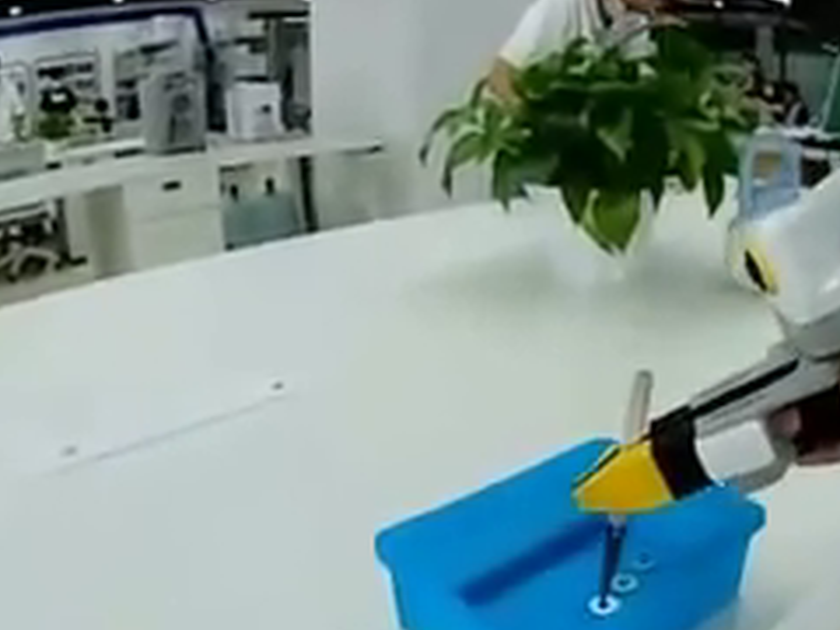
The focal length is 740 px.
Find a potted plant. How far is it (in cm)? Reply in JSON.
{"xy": [607, 127], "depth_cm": 77.5}
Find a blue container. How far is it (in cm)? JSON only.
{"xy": [498, 572], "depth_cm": 39.4}
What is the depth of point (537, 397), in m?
0.63
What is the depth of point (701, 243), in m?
1.19
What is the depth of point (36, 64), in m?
4.55
